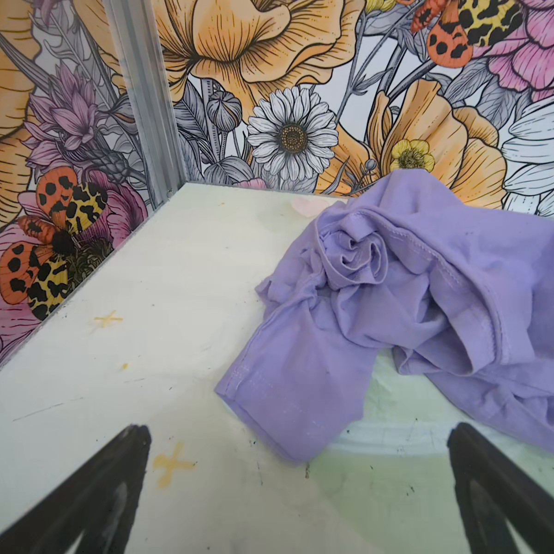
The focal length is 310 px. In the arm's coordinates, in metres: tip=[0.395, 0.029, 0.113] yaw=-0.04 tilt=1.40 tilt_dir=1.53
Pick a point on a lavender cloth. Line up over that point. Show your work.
Lavender cloth: at (431, 278)
Spot straight below the gripper: (293, 553)
Offset right in the picture ≈ 0.090 m
Offset up in the picture ≈ 0.116 m
Picture right, in the arm's axes = (cos(yaw), sin(yaw)) = (cos(-0.04), sin(-0.04)) = (0.999, -0.040)
Picture up, in the arm's axes = (-sin(yaw), cos(yaw)) = (0.040, 0.999)
Move = offset right × picture right + offset up × picture up = 0.090 × (0.999, -0.040) + 0.116 × (0.040, 0.999) = (0.095, 0.112) m
Goal = tip + move = (0.395, 0.029) + (0.095, 0.112) = (0.490, 0.141) m
Length of the move = √(0.095² + 0.112²) = 0.147 m
Lined up already (within 0.02 m)? 0.147 ≥ 0.02, so no
